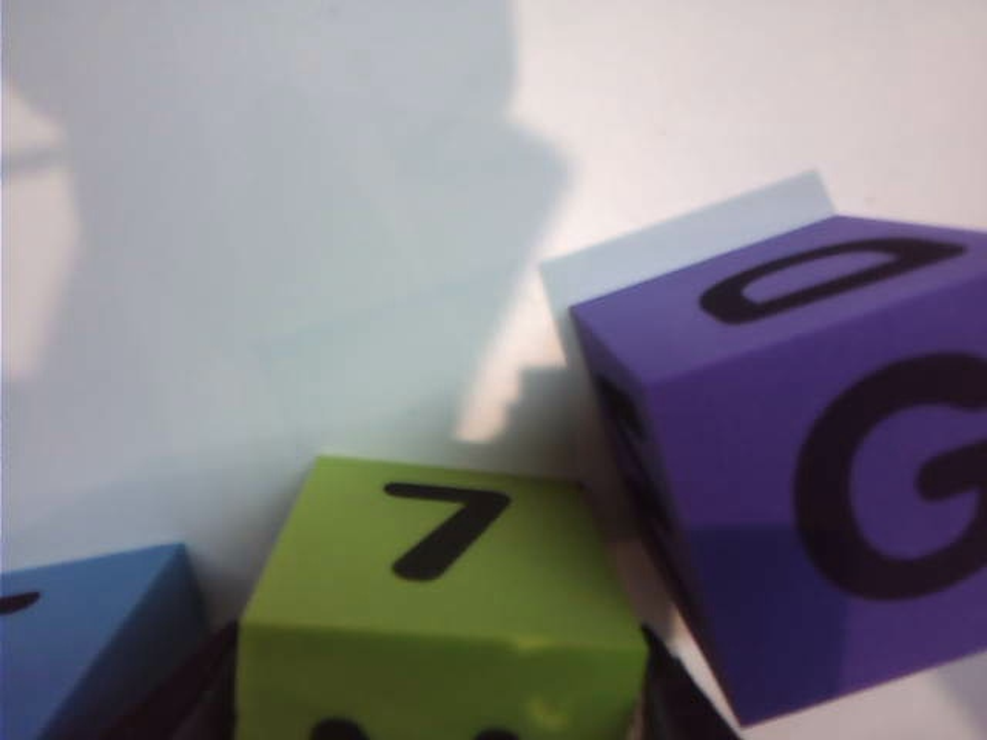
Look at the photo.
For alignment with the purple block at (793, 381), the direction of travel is right.
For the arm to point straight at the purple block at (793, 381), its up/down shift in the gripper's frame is 0.039 m up.
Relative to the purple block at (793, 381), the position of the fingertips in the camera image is lower.
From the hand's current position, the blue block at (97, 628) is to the left.
